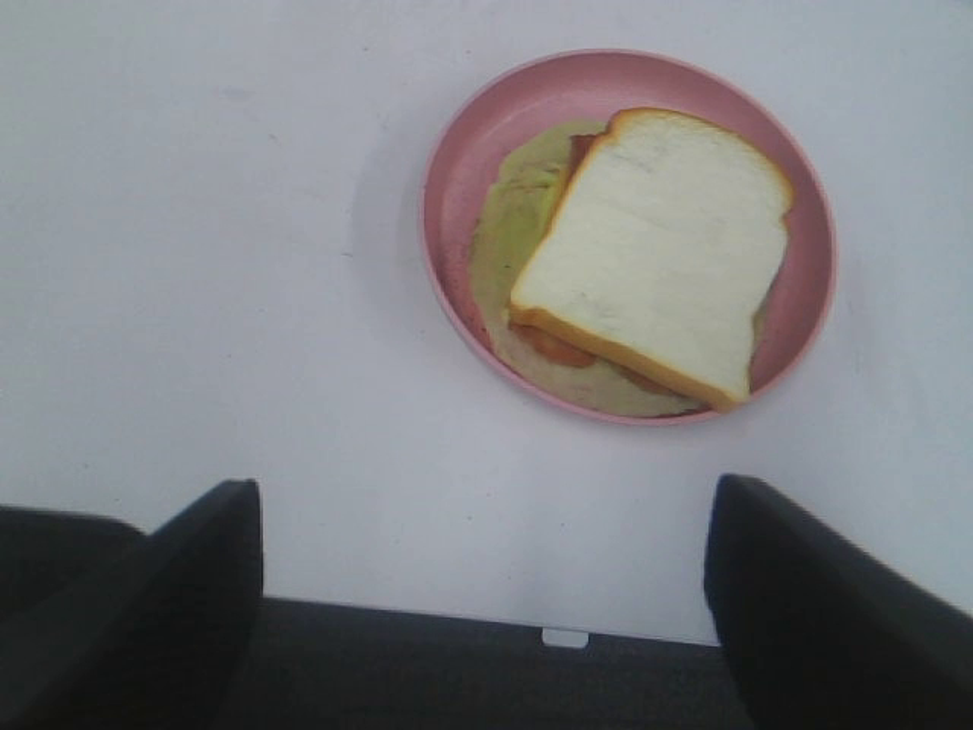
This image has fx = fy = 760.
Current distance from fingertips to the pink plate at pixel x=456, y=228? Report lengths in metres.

0.284

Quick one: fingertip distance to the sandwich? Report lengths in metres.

0.247

